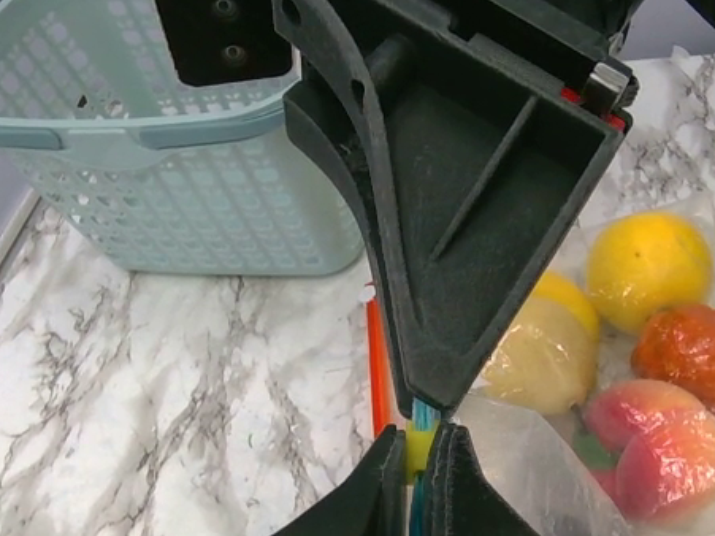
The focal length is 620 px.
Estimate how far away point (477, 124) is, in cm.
16.6
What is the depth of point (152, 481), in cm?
42.6
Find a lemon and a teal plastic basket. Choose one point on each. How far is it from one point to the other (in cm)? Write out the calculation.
Lemon: pixel (649, 260), depth ~ 38.3 cm
Teal plastic basket: pixel (184, 179), depth ~ 40.6 cm
Difference in the image plane ~ 30.3 cm
Depth difference = 40.6 - 38.3 = 2.3 cm
Distance = sqrt(difference in the image plane**2 + depth difference**2) = sqrt(30.3**2 + 2.3**2) = 30.4 cm
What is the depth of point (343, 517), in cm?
8.9
